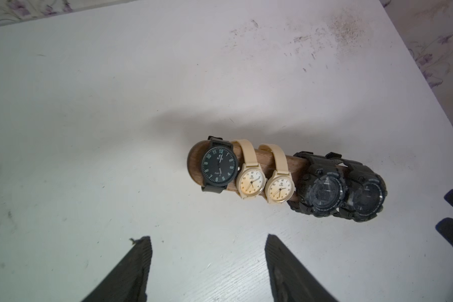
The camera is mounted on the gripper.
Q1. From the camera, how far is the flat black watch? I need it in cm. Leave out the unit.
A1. 17.7

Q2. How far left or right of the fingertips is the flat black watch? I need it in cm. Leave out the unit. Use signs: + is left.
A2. -1.0

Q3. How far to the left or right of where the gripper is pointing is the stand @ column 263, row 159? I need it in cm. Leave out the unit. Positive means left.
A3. -6.1

